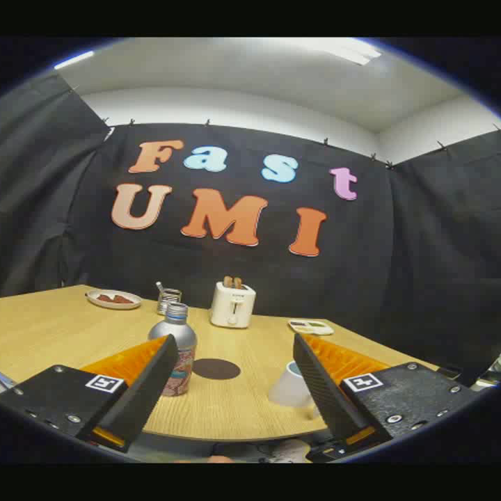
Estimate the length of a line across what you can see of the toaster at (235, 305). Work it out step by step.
True size ≈ 12.7 cm
Opposite edges: (212, 300), (252, 309)
Size in pixels = √((252 - 212)² + (309 - 300)²) = 41 px
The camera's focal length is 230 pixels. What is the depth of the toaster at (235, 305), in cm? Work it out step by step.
Distance = focal length × true size / size in pixels = 230 × 12.7 / 41 = 71.2 cm
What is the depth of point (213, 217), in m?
0.989
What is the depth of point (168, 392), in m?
0.265
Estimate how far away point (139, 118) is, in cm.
116.3
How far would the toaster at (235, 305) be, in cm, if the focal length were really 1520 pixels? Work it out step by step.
Distance = focal length × true size / size in pixels = 1520 × 12.7 / 41 = 470.8 cm
